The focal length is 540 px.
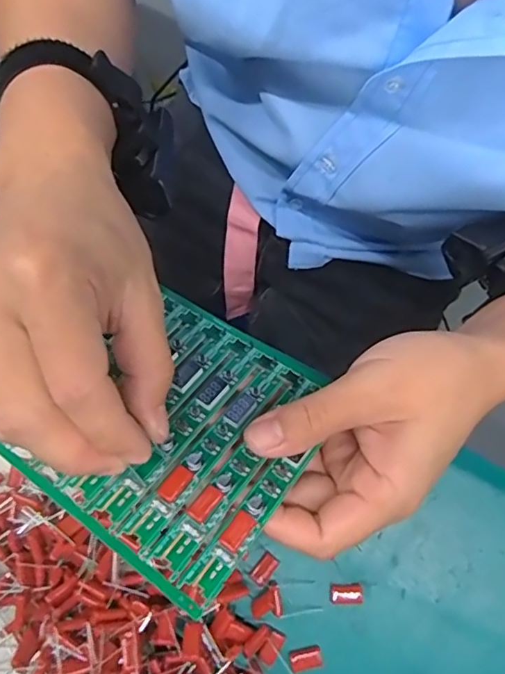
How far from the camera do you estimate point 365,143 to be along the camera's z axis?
0.35 m

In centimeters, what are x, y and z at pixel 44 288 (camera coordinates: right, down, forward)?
(-7.0, -1.7, 18.4)

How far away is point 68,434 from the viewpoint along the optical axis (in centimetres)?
20.1

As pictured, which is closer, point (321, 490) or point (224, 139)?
point (321, 490)

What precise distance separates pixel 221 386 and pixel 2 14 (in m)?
0.25

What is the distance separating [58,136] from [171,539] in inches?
7.32

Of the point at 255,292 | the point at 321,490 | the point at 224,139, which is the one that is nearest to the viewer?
the point at 321,490

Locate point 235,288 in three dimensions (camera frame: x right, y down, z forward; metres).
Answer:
(-0.018, -0.051, 0.566)

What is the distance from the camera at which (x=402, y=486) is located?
0.758 ft

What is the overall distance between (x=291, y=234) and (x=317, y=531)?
0.29 metres

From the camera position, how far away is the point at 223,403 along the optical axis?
0.27 m

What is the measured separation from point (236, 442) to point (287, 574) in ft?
0.29

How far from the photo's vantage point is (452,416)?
238 mm

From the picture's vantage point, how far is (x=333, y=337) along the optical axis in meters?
0.52

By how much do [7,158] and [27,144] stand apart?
1.1 cm

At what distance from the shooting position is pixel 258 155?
0.45m

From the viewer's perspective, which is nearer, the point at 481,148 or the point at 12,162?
the point at 12,162

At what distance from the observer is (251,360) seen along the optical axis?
0.922 feet

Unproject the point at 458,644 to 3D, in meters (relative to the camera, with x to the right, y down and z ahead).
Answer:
(0.107, 0.160, 0.281)

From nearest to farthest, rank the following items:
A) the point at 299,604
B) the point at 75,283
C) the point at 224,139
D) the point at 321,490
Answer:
the point at 75,283 → the point at 321,490 → the point at 299,604 → the point at 224,139

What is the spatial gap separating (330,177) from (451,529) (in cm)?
23.6

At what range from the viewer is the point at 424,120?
31.1cm

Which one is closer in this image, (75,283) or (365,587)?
(75,283)
